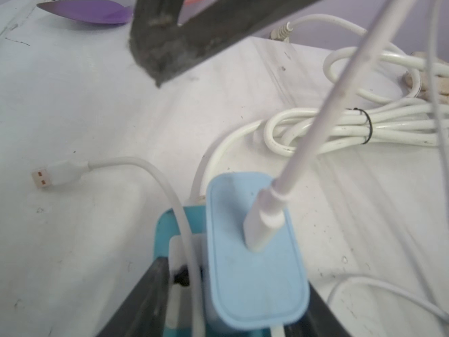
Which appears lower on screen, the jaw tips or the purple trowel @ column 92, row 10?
The jaw tips
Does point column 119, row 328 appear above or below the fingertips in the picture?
Below
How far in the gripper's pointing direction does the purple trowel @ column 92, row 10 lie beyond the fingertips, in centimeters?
27.5 centimeters
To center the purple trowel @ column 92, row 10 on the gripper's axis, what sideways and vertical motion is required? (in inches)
Left by 7.1 inches and up by 3.8 inches
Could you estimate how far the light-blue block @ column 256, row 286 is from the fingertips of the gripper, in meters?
0.038 meters
